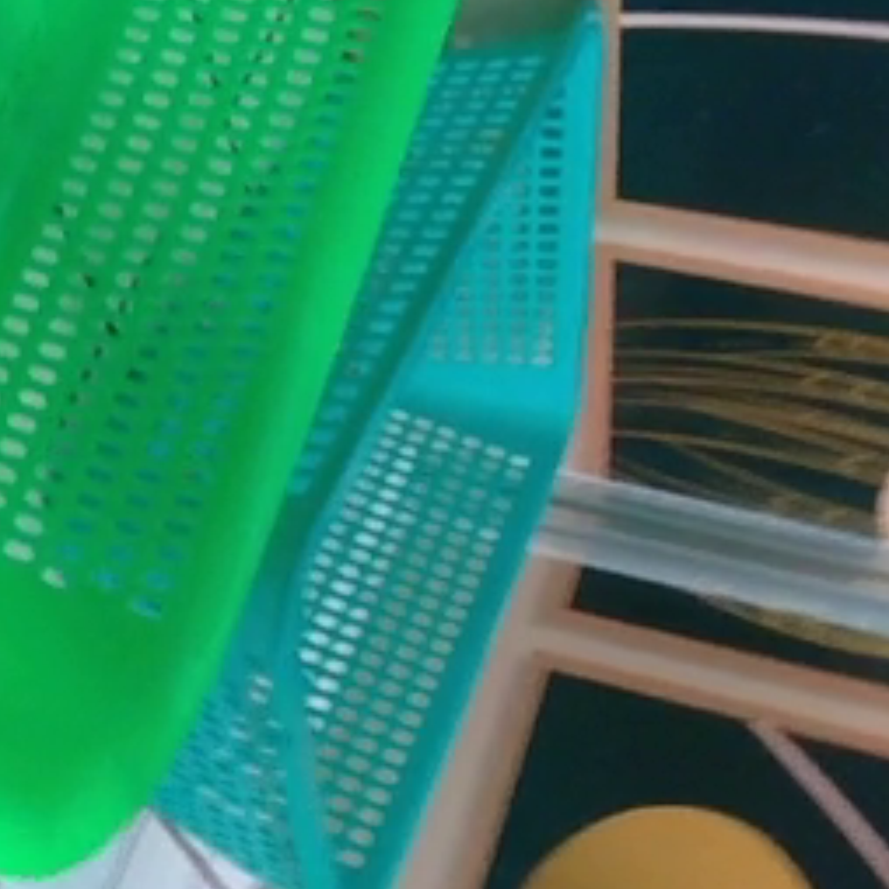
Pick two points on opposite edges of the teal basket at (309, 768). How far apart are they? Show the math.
True size ≈ 37.9 cm
Edges: (264, 879), (597, 13)
Size in pixels = √((597 − 264)² + (879 − 13)²) = 928 px
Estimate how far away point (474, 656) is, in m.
0.657
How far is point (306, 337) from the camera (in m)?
0.370
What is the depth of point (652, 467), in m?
0.858
